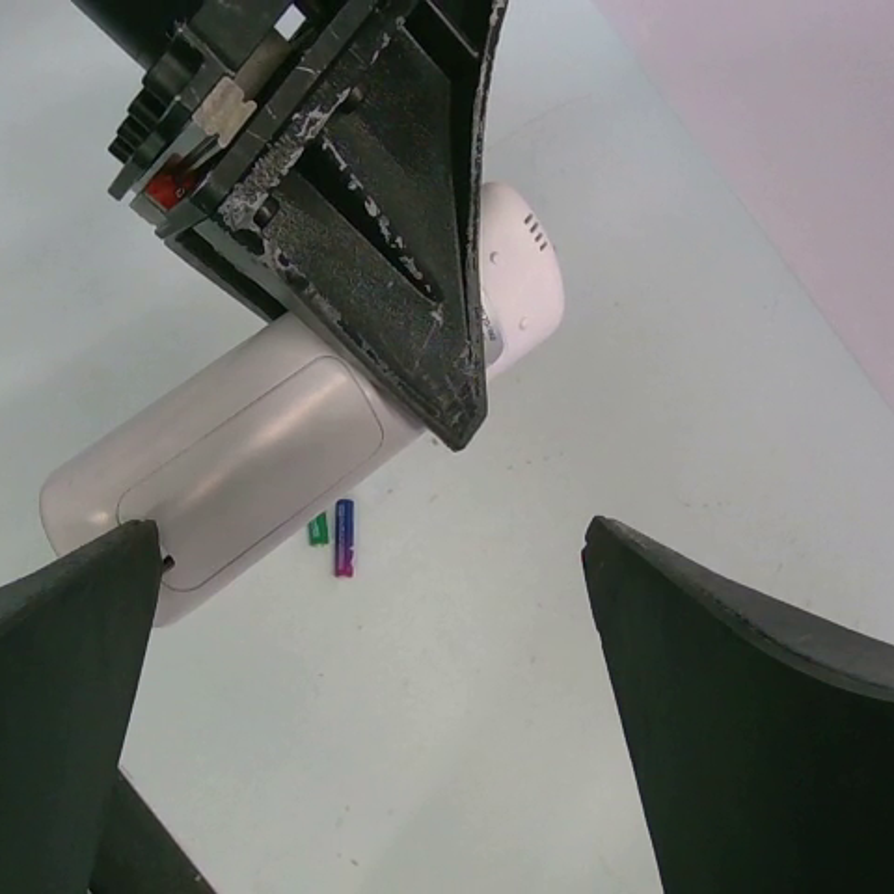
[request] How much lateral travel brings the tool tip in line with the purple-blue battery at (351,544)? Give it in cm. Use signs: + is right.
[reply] -1.3
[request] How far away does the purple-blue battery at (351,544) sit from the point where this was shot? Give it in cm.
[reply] 40.1
